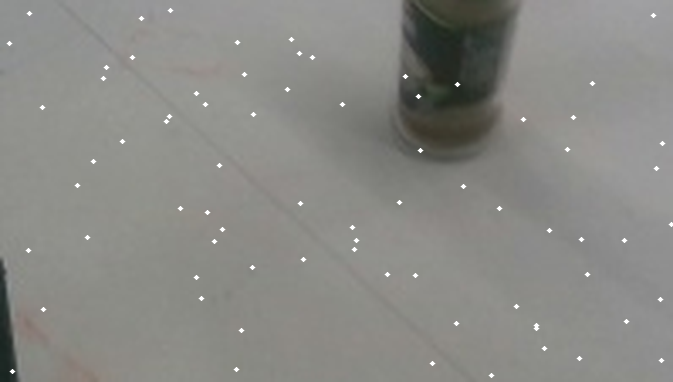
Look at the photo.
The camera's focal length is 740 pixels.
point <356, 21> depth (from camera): 33 cm
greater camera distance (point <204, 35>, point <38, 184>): point <204, 35>
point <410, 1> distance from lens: 24 cm
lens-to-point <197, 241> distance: 26 cm
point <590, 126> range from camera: 29 cm
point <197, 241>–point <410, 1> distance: 11 cm
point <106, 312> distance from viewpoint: 24 cm
